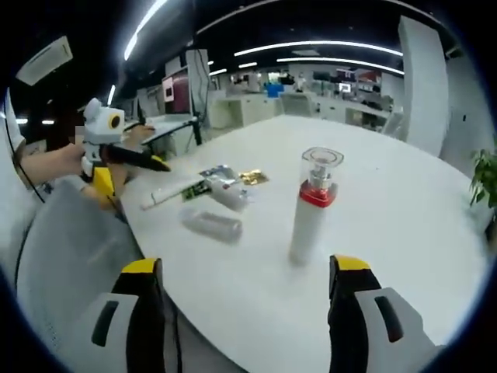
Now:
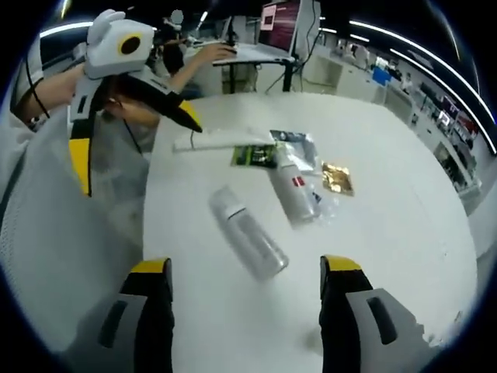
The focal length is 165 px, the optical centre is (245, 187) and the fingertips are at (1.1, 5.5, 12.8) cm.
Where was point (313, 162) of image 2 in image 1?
[233, 178]
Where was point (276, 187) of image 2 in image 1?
[216, 199]
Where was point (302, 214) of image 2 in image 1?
[238, 203]
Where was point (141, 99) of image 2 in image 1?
[123, 161]
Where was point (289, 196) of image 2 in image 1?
[226, 198]
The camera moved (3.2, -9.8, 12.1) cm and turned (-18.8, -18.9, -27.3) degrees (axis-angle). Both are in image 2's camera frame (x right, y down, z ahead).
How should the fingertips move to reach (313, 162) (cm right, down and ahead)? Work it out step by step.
Match in image 1: (233, 178)
Lens distortion: small
With the camera's turn undone = (233, 178) rotated by (18.8, 18.9, 27.3) degrees = (308, 130)
Shift in y = 130 - 162 = -32 px
Pixels from centre = 130 - 187 = -57 px
Depth = (focal length * move down - pixels from centre * move ahead) / shift = (165 * (-9.8) - (-57) * 12.1) / (-32) = (-1617 - (-689.7)) / (-32) = -927.3 / (-32) = 29.0 cm
Right of the camera ~ 12.8 cm
Down from the camera ~ -4.6 cm
From the fingertips = (right, down, depth) - fingertips = (12.8, -4.6, 29.0) - (1.1, 5.5, 12.8) = (11.7, -10.1, 16.2) cm
Between the fingers? no
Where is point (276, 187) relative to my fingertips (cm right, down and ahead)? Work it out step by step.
Match in image 1: (216, 199)
Lens distortion: small
With the camera's turn undone = (216, 199) rotated by (18.8, 18.9, 27.3) degrees = (280, 143)
Shift in y = 143 - 187 = -44 px
Pixels from centre = 143 - 187 = -44 px
Depth = (focal length * move down - pixels from centre * move ahead) / shift = (165 * (-9.8) - (-44) * 12.1) / (-44) = (-1617 - (-532.4)) / (-44) = -1084.6 / (-44) = 24.6 cm
Right of the camera = (x - centre x) * depth / focal length = (276 - 245) * 24.6 / 165 = 4.6 cm
Down from the camera = (y - centre y) * depth / focal length = (187 - 187) * 24.6 / 165 = 0.0 cm
From the fingertips = (right, down, depth) - fingertips = (4.6, 0.0, 24.6) - (1.1, 5.5, 12.8) = (3.5, -5.5, 11.8) cm
Between the fingers? no
